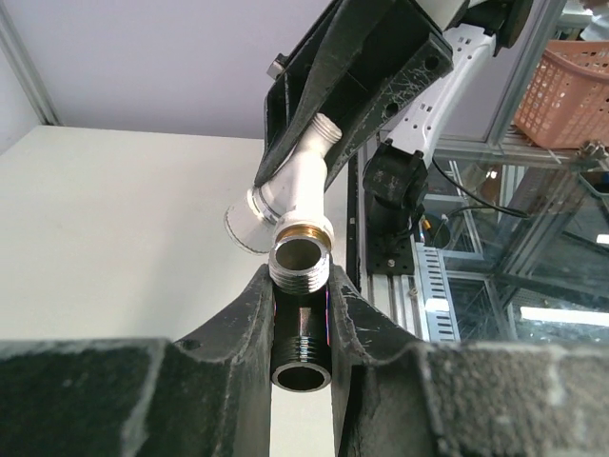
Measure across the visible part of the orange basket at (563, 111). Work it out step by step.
Real size ≈ 21.8 cm
Edges: (561, 41), (561, 148)
Size in the image = 148 - 41 = 107 px
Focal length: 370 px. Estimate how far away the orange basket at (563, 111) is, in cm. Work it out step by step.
Distance from the camera = focal length × real size / size in the image = 370 × 21.8 / 107 = 75.4 cm
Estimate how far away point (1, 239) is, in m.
0.581
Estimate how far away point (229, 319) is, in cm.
9.2
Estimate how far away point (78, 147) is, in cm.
77.0
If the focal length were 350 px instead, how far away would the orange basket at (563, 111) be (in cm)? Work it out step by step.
Distance from the camera = focal length × real size / size in the image = 350 × 21.8 / 107 = 71.3 cm
